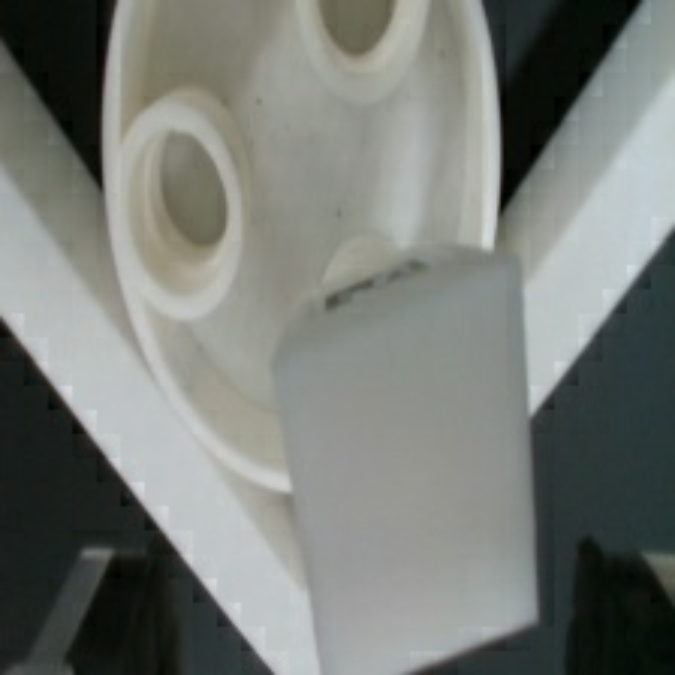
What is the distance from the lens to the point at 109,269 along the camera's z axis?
0.141 m

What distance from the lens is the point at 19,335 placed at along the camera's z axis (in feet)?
0.427

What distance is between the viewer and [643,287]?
0.552 ft

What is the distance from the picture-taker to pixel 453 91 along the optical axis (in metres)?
0.137

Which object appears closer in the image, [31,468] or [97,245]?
[97,245]

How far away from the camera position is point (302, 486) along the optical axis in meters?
0.071

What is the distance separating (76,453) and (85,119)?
6.8 centimetres

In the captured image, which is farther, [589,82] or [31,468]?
[31,468]

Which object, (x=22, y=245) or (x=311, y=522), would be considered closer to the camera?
(x=311, y=522)

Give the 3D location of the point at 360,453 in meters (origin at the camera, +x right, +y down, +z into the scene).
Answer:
(0.003, 0.010, 0.071)

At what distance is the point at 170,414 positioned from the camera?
13.8 centimetres

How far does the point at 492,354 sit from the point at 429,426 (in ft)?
0.035

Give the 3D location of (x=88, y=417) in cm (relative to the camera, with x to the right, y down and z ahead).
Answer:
(-7.2, 1.4, 13.7)

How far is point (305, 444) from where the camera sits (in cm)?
7.0

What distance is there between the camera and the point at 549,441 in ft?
0.592

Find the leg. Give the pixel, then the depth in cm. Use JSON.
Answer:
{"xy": [408, 453], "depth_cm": 7.1}

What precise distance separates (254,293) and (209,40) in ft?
0.142
